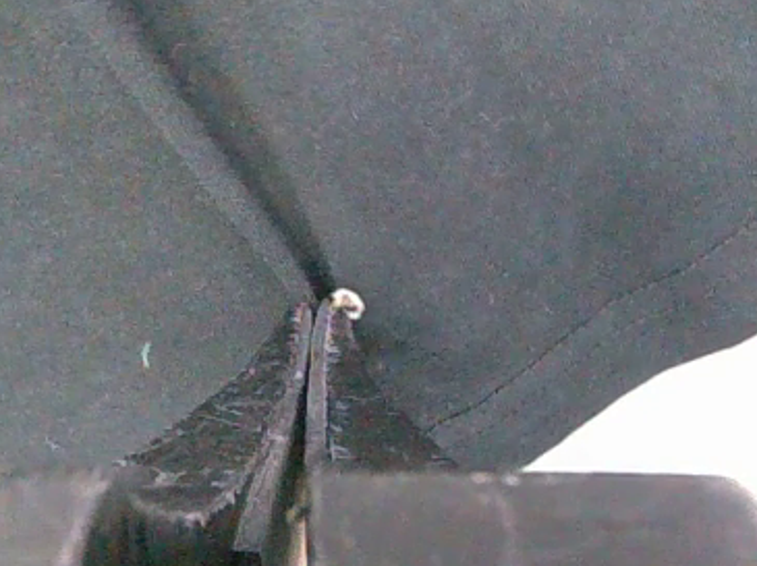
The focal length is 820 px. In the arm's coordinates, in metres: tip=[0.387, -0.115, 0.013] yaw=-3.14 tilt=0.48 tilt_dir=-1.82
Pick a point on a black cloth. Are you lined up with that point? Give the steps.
Black cloth: pixel (86, 50)
Where the gripper would land: (315, 324)
Gap right in the image ≈ -0.033 m
Gap up in the image ≈ 0.052 m
Image right, in the arm's axes = (cos(yaw), sin(yaw)) = (cos(-3.14), sin(-3.14)) = (-1.000, -0.002)
Image up, in the arm's axes = (-sin(yaw), cos(yaw)) = (0.002, -1.000)
Move = gap right × image right + gap up × image up = -0.033 × (-1.000, -0.002) + 0.052 × (0.002, -1.000) = (0.033, -0.052) m
Goal = tip + move = (0.387, -0.115) + (0.033, -0.052) = (0.420, -0.167) m
Distance to move = √(0.033² + (-0.052)²) = 0.062 m
Lined up (within 0.02 m)? 0.062 ≥ 0.02, so no
